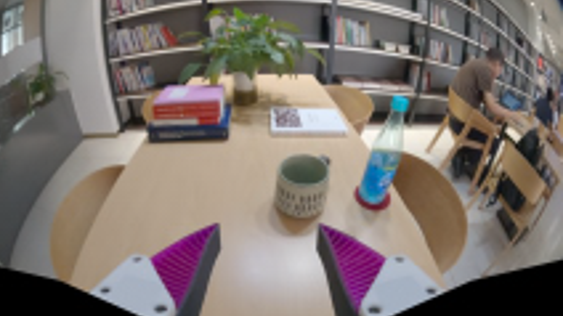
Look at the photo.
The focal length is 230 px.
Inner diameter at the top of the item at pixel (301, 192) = 8.9 cm
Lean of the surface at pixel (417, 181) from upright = 18 deg
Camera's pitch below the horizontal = 36 deg
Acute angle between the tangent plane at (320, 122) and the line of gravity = 90 deg
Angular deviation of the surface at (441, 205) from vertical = 27 deg
